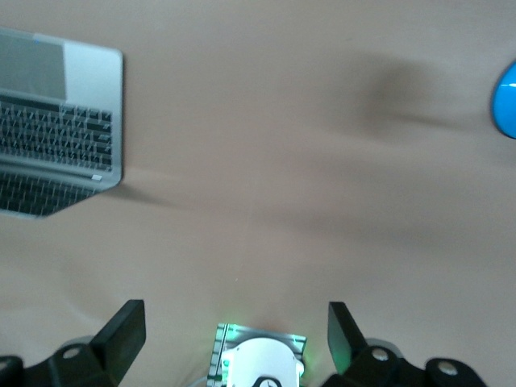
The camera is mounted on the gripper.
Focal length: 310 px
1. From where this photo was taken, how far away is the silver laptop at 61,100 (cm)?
48.6 centimeters
